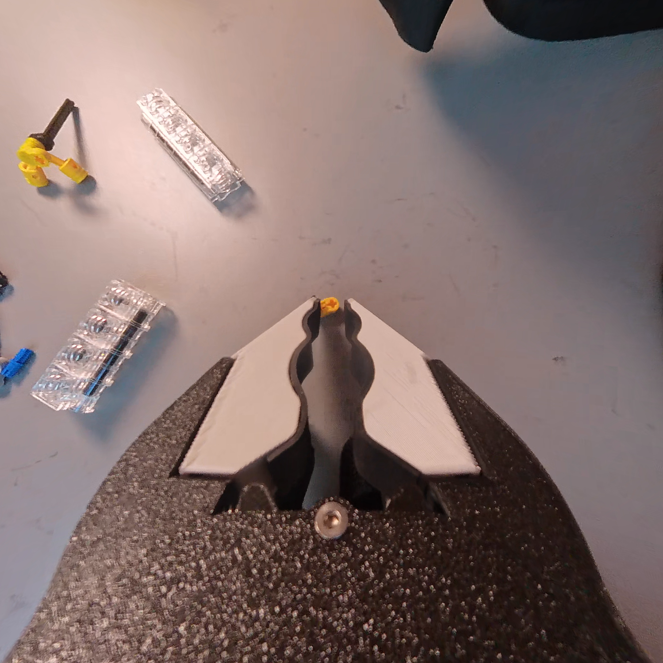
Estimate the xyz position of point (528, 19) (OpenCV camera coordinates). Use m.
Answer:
(0.124, -0.196, 0.184)

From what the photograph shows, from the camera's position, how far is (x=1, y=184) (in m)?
0.180

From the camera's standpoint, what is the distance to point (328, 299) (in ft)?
0.515

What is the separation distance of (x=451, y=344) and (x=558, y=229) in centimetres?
9.3

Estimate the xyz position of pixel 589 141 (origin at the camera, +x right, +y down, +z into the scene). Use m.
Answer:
(0.156, -0.114, 0.175)

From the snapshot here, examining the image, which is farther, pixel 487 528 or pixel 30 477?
pixel 30 477

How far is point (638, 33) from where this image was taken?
18.8 cm

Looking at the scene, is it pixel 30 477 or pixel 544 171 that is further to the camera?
pixel 544 171

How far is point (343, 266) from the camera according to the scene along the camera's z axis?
0.165 metres

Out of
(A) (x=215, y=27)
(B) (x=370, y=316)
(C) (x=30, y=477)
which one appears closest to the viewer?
(B) (x=370, y=316)

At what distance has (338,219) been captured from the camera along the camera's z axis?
17.1 centimetres

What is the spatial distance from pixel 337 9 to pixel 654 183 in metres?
0.228

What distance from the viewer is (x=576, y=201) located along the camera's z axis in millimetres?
168

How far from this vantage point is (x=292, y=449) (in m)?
0.069

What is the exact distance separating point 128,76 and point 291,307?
0.189 m

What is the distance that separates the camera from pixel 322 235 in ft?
0.555

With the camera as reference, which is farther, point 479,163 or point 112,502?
point 479,163

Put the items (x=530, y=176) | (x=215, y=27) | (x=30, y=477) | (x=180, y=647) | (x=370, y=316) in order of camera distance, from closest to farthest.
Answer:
(x=180, y=647)
(x=370, y=316)
(x=30, y=477)
(x=530, y=176)
(x=215, y=27)

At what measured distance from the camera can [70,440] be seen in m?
0.151

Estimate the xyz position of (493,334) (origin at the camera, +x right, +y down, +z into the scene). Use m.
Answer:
(0.087, 0.002, 0.155)

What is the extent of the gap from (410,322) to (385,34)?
0.195 metres

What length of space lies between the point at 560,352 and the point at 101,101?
311 mm

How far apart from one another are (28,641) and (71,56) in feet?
0.984
